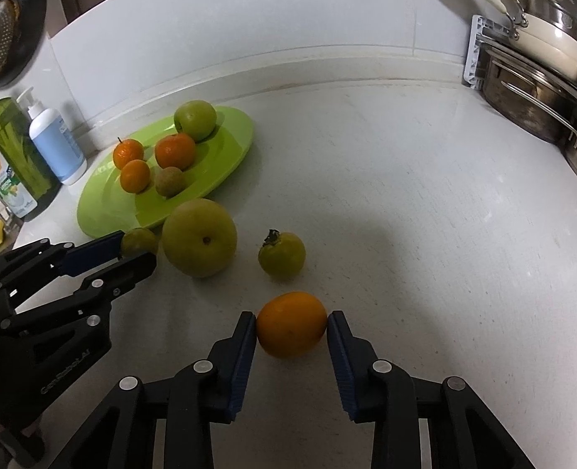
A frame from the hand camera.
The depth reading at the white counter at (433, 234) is 168 mm.
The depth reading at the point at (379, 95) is 320 mm.
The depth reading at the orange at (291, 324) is 106 mm.
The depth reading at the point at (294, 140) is 257 mm.
